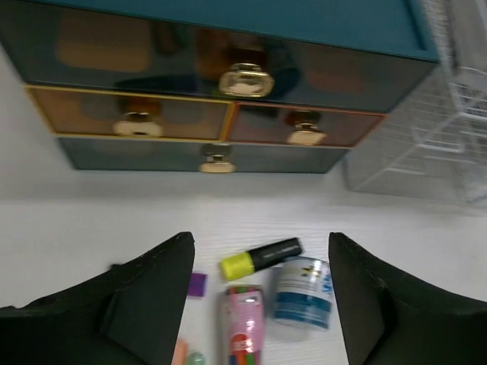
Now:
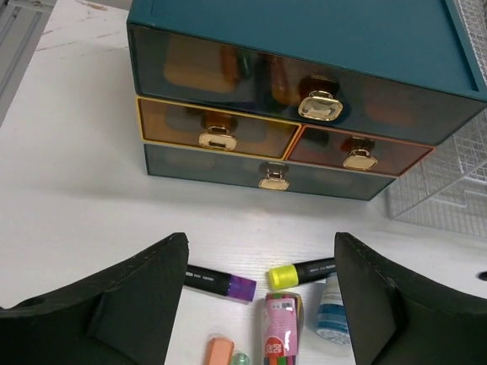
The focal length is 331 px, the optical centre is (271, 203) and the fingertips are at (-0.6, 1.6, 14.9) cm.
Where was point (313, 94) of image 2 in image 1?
[236, 68]
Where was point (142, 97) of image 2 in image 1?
[33, 86]
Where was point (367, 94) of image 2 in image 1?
[304, 61]
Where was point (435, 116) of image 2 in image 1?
[381, 81]
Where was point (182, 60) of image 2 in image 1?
[74, 38]
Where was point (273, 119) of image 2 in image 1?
[198, 99]
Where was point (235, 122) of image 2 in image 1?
[159, 104]
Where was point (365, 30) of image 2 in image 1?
out of view
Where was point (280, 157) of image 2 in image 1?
[218, 139]
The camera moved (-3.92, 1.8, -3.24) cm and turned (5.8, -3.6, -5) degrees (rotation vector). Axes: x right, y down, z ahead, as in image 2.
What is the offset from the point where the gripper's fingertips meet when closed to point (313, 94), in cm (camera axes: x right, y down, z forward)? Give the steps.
Same point in image 1: (236, 68)
Lens distortion: small
Without the rotation = (236, 68) rotated by (-5.8, 3.6, 5) degrees = (268, 105)
Shift in x = 268 − 313 = -45 px
Pixels from centre = 268 − 271 = -3 px
Depth = (focal length × move right − pixels from centre × move ahead) ÷ shift = (331 × (-3.92) − (-3) × (-3.24)) ÷ (-45) = (-1297.52 − 9.72) ÷ (-45) = -1307.24 ÷ (-45) = 29.0 cm
Right of the camera = (x − centre x) × depth ÷ focal length = (313 − 271) × 29.0 ÷ 331 = 3.7 cm
Down from the camera = (y − centre y) × depth ÷ focal length = (94 − 203) × 29.0 ÷ 331 = -9.5 cm
From the fingertips = (right, down, depth) − fingertips = (3.7, -9.5, 29.0) − (-0.6, 1.6, 14.9) = (4.3, -11.1, 14.1) cm
Is that point where the fingertips would close? no
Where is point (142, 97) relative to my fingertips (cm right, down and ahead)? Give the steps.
Same point in image 1: (33, 86)
Lens distortion: small
Without the rotation = (33, 86) rotated by (-5.8, 3.6, 5) degrees = (79, 109)
Shift in x = 79 − 142 = -63 px
Pixels from centre = 79 − 271 = -192 px
Depth = (focal length × move right − pixels from centre × move ahead) ÷ shift = (331 × (-3.92) − (-192) × (-3.24)) ÷ (-63) = (-1297.52 − 622.08) ÷ (-63) = -1919.6 ÷ (-63) = 30.5 cm
Right of the camera = (x − centre x) × depth ÷ focal length = (142 − 271) × 30.5 ÷ 331 = -11.9 cm
Down from the camera = (y − centre y) × depth ÷ focal length = (97 − 203) × 30.5 ÷ 331 = -9.8 cm
From the fingertips = (right, down, depth) − fingertips = (-11.9, -9.8, 30.5) − (-0.6, 1.6, 14.9) = (-11.3, -11.4, 15.6) cm
Is that point where the fingertips would close? no
